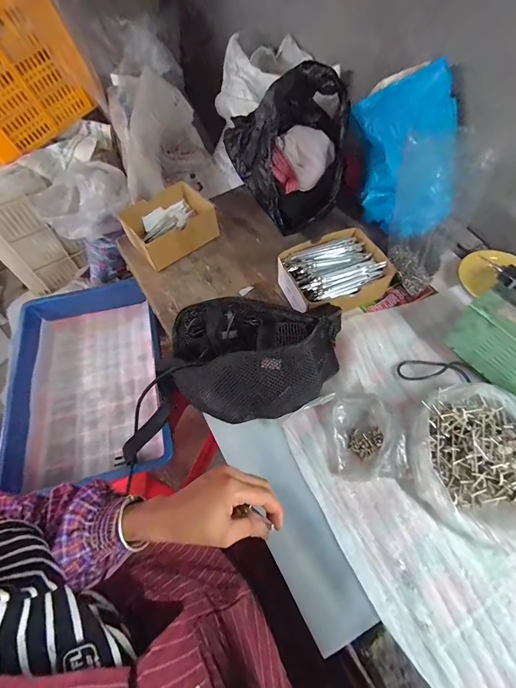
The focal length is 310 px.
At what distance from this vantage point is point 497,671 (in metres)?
0.320

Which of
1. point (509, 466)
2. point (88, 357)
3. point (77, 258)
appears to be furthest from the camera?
point (77, 258)

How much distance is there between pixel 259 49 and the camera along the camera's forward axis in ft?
2.608

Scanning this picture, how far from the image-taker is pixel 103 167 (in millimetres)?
697

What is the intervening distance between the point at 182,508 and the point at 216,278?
421mm

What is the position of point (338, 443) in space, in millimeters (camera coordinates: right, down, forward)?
(113, 138, 436)

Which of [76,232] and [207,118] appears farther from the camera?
[207,118]

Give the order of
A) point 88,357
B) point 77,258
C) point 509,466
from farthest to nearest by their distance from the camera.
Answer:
point 77,258, point 88,357, point 509,466

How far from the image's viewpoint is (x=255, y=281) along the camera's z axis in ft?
1.943

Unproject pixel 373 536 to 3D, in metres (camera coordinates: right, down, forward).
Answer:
(0.140, 0.234, 0.380)

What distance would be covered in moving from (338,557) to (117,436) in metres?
0.441

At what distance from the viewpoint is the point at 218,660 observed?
0.352 metres

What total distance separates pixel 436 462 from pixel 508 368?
16.1 cm

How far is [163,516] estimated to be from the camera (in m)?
0.310

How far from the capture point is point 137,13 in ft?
2.551

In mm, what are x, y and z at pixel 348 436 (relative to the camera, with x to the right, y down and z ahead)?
(127, 130, 438)

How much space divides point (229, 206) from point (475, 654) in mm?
806

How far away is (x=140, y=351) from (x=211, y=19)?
897 mm

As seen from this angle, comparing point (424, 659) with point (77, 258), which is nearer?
point (424, 659)

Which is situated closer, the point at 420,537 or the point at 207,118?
the point at 420,537

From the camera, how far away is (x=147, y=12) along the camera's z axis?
78.4 centimetres

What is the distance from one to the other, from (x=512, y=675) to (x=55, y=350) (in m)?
0.853

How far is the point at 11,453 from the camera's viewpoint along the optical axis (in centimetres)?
58.0
